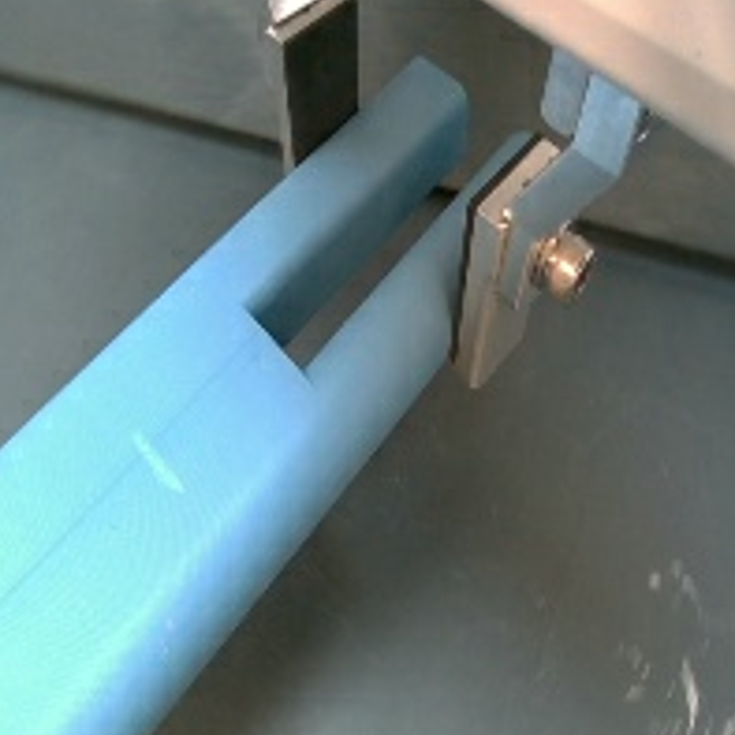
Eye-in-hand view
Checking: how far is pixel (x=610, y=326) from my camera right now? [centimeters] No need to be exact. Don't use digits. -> Twenty-two centimetres
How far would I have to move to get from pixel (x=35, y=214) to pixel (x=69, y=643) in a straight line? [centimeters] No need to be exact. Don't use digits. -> Eighteen centimetres
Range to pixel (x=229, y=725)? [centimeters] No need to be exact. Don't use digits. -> Fifteen centimetres
